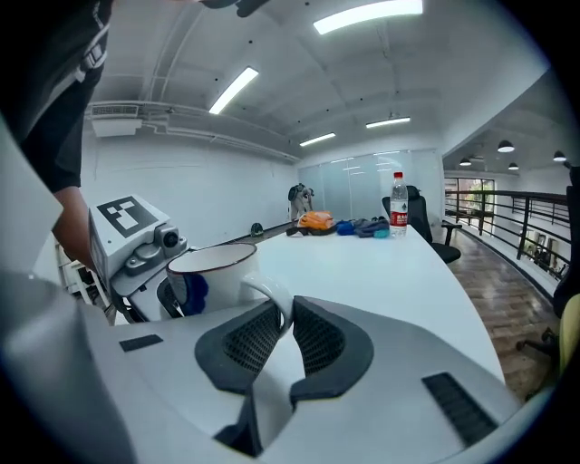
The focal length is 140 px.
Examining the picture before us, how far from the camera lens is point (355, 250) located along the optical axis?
1.242ft

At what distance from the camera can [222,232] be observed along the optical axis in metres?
3.662

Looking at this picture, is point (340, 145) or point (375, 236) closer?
point (375, 236)

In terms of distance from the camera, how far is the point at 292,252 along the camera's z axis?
443 mm

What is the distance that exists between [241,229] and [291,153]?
361.7 centimetres

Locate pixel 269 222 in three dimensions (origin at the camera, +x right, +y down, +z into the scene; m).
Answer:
(-0.663, -0.248, 5.005)

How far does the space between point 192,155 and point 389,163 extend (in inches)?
232.17

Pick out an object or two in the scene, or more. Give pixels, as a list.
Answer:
- clear water bottle (398,205)

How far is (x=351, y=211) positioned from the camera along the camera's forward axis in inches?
186.74

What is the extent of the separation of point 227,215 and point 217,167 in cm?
140.2

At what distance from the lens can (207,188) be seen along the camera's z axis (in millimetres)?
3271

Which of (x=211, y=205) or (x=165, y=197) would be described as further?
(x=211, y=205)

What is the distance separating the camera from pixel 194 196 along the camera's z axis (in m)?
3.015

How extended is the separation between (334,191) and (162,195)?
534.8cm

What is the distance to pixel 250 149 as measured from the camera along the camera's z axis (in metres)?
4.034

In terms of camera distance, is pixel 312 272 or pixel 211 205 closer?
pixel 312 272

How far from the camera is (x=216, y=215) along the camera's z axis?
3.497m

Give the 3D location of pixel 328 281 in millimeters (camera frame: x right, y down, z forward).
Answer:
(82, 105, 259)
